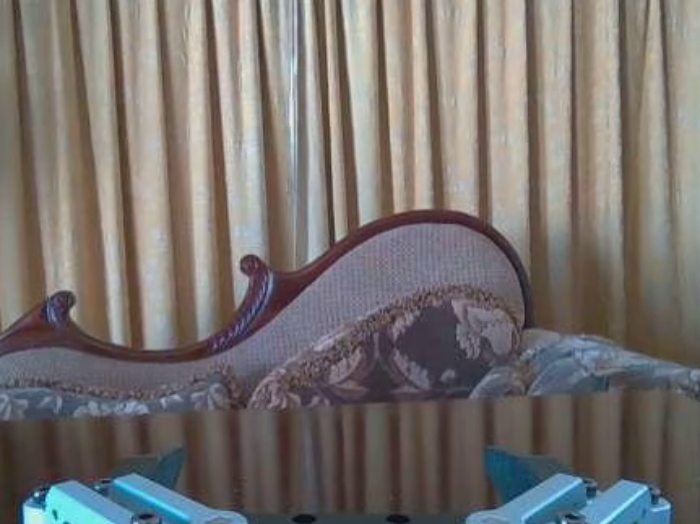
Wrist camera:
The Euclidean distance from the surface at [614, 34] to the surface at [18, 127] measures 2.24 meters.
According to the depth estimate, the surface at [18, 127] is 2.29 meters from the camera.
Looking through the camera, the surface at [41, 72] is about 2.30 meters away.
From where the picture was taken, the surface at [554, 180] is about 2.49 meters away.
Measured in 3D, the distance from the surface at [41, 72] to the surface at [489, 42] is 1.66 meters.
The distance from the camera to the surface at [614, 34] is 2.51 meters.
